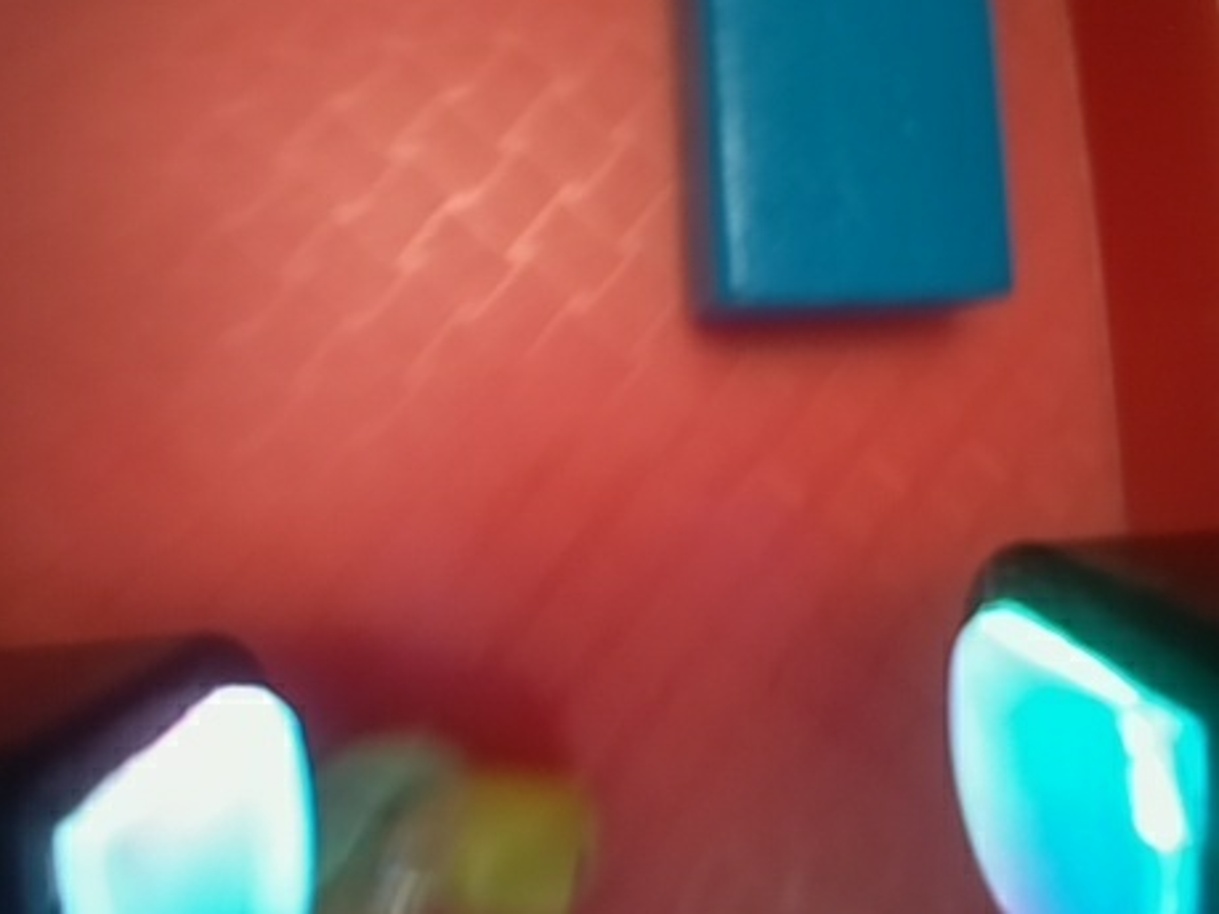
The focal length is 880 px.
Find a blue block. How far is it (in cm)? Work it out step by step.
Pixel: (840, 6)
Edges: (684, 24), (989, 7)
Apparent span = sqrt((989 - 684)^2 + (24 - 7)^2) = 305 px
Physical span: about 3.2 cm
Depth = focal length * physical span / apparent span = 880 * 3.2 / 305 = 9.2 cm
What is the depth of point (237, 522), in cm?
9.4
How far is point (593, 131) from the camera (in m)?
0.100
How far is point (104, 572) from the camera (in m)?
0.092
